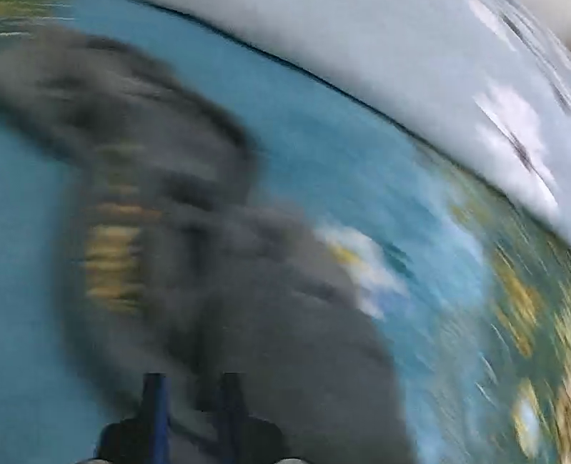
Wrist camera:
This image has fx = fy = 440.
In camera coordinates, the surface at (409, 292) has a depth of 458 millimeters.
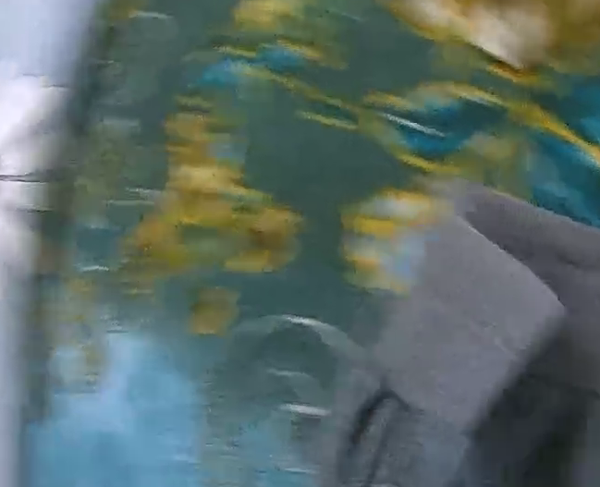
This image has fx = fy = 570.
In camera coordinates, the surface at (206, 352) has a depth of 304 millimeters.
